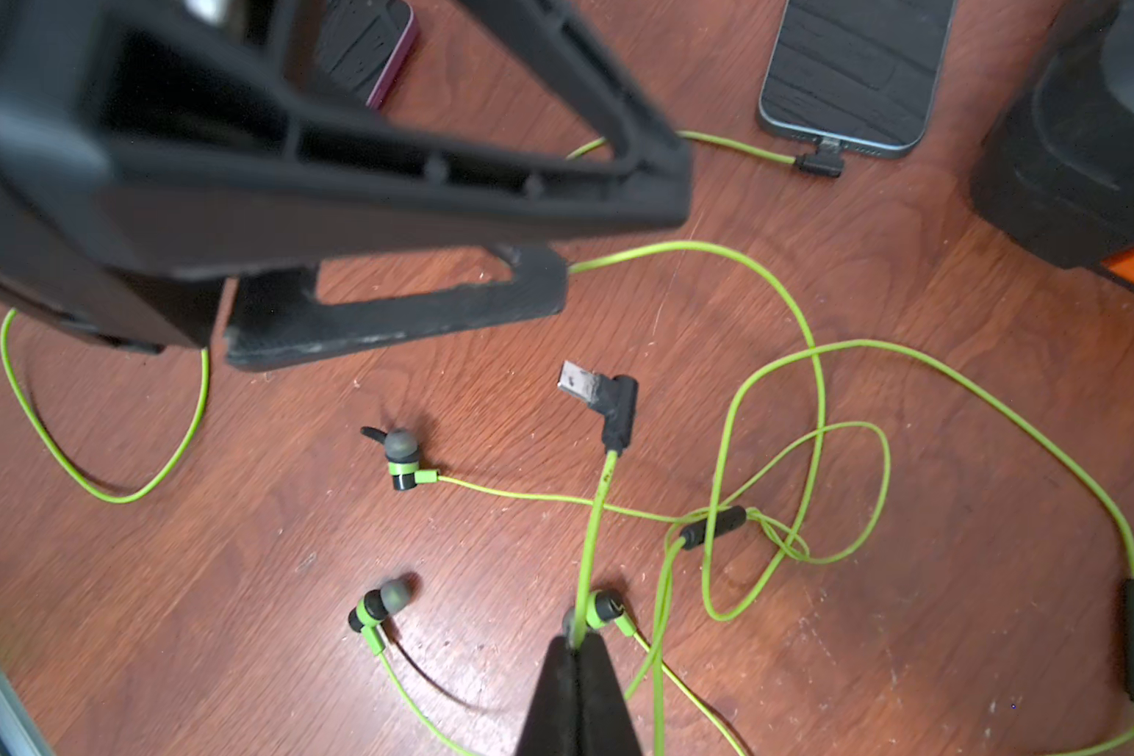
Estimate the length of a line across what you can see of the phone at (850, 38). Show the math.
Actual span ~ 6.9 cm
Opposite edges: (782, 22), (941, 59)
Span in the image = sqrt((941 - 782)**2 + (59 - 22)**2) = 163 px
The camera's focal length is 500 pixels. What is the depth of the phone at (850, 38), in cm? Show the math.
Distance from the camera = focal length * actual span / span in the image = 500 * 6.9 / 163 = 21.2 cm
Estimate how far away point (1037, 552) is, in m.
0.18
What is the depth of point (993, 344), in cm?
19.4
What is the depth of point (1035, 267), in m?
0.20
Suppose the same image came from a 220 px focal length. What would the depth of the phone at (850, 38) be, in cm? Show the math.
Distance from the camera = focal length * actual span / span in the image = 220 * 6.9 / 163 = 9.3 cm
